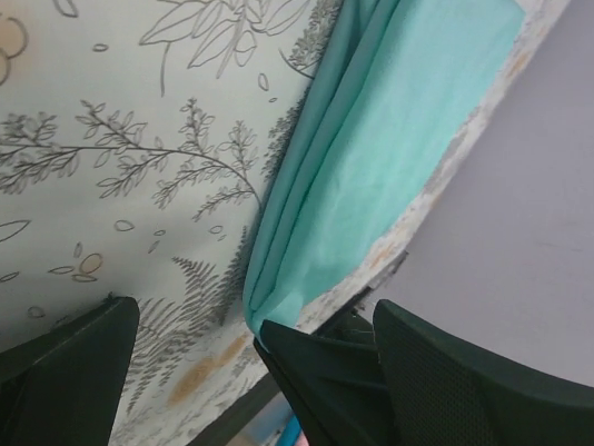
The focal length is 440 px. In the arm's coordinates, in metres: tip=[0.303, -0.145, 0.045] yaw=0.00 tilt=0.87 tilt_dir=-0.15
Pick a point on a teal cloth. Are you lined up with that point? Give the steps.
Teal cloth: pixel (417, 49)
Spot straight below the gripper: (182, 251)
Gap right in the picture ≈ 0.115 m
Gap up in the picture ≈ 0.036 m
Picture right, in the arm's axes = (cos(yaw), sin(yaw)) = (cos(0.00), sin(0.00)) = (1.000, 0.000)
Picture up, in the arm's axes = (-sin(yaw), cos(yaw)) = (0.000, 1.000)
Move = gap right × picture right + gap up × picture up = 0.115 × (1.000, 0.000) + 0.036 × (0.000, 1.000) = (0.115, 0.036) m
New position = tip + move = (0.303, -0.145) + (0.115, 0.036) = (0.418, -0.109) m
Length of the move = √(0.115² + 0.036²) = 0.121 m
Lined up (within 0.02 m)? 0.121 ≥ 0.02, so no
